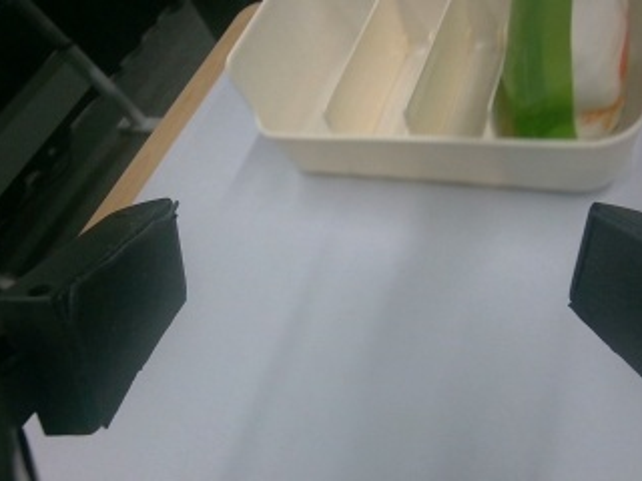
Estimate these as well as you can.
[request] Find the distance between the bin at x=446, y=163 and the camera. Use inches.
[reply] Along the camera's viewing axis, the bin at x=446, y=163 is 9.7 in out.
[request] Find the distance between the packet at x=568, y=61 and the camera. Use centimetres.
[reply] The packet at x=568, y=61 is at a depth of 19.3 cm.
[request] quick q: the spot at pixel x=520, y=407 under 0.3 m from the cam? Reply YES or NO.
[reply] YES
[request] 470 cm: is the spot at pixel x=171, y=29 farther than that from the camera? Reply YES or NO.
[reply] NO
